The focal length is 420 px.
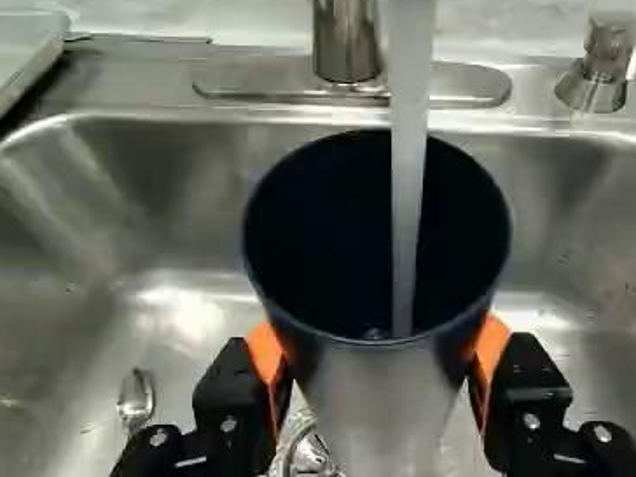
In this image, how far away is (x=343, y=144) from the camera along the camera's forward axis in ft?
0.417

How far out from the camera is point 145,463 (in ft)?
0.385

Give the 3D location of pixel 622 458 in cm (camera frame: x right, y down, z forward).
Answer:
(8.1, 5.9, 9.9)

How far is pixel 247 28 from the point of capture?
409 millimetres

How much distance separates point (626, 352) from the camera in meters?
0.339

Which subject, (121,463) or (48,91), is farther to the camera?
(48,91)

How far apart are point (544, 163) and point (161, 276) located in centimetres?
39.4

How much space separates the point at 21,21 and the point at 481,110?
16.57 inches

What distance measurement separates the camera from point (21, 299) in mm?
368

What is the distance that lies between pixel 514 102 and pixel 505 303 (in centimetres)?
20.6

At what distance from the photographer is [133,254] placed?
45.1cm

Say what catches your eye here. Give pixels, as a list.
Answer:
- metal cup (369, 407)

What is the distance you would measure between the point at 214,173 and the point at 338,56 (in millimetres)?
149

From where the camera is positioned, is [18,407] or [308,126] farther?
[18,407]

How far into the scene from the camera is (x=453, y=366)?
0.349 ft

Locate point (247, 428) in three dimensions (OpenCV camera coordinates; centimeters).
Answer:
(-2.0, 5.6, 12.5)

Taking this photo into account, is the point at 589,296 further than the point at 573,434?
Yes

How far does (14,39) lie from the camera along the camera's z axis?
0.425 metres
